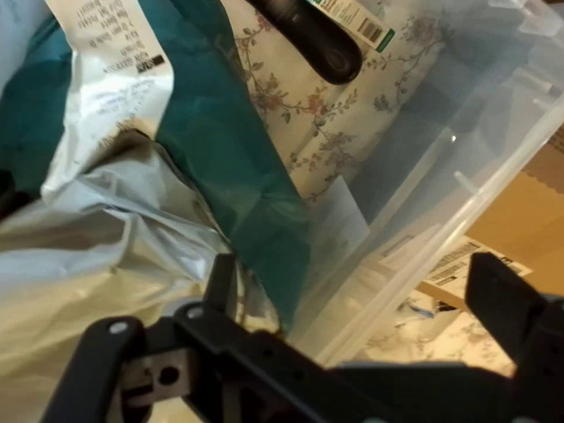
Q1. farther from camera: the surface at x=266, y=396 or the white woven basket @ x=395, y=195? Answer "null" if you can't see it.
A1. null

Q2. In terms of distance to the camera, which is greater: the surface at x=384, y=192 or the surface at x=446, y=232?
A2. the surface at x=384, y=192

Q3. Of the two, the surface at x=274, y=399 and the teal bag @ x=231, y=147, which one is farther back? Answer "null" if you can't see it.
A3. the teal bag @ x=231, y=147

